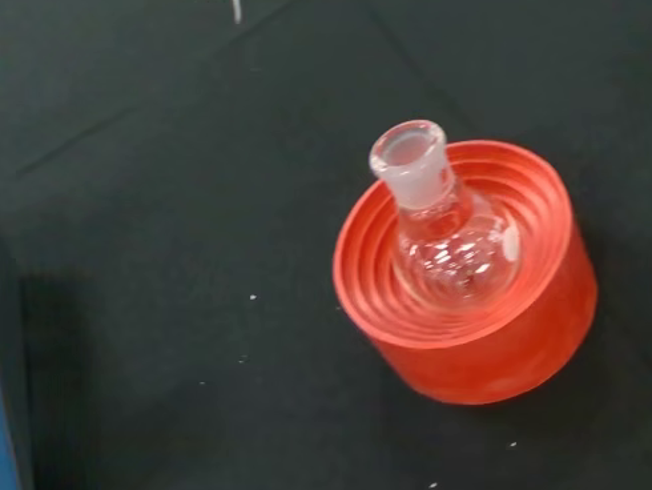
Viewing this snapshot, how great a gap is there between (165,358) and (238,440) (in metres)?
0.067

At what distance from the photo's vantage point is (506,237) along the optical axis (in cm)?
29.9

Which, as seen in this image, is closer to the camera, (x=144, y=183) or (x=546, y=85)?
(x=546, y=85)

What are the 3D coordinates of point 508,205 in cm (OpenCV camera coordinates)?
(7.2, -1.5, 31.5)

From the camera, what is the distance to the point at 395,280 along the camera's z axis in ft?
1.072

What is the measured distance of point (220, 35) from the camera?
54.5cm

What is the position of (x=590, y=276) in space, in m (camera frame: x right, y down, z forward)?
(0.104, 0.012, 0.316)

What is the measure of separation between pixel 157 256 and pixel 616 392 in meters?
0.254

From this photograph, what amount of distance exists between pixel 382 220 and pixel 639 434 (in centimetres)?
12.6

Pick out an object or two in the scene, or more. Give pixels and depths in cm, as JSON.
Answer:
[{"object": "bulb", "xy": [457, 252], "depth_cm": 29.8}]

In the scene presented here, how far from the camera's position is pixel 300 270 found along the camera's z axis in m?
0.397

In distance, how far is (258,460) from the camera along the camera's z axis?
347 millimetres

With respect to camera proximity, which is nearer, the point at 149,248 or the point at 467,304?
the point at 467,304

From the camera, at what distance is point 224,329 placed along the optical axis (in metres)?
0.397

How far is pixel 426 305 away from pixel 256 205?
0.508 ft

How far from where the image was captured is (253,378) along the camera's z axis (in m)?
0.373

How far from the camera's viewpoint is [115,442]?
38.6cm

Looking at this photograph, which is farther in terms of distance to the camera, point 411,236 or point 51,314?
point 51,314
